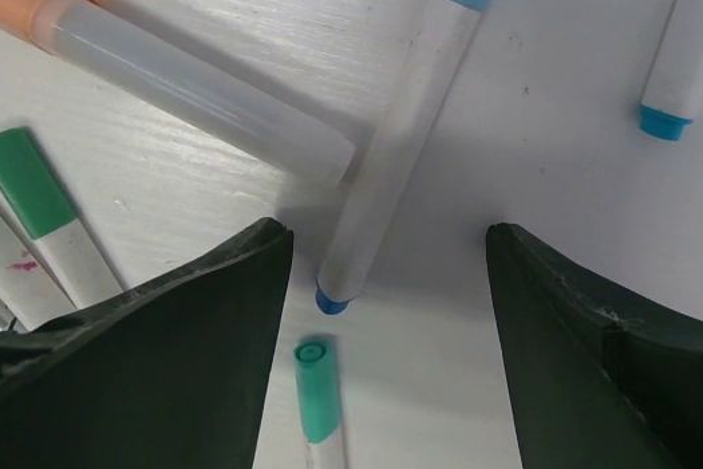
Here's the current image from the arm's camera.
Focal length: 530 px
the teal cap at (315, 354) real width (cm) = 1.2
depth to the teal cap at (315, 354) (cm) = 16.4
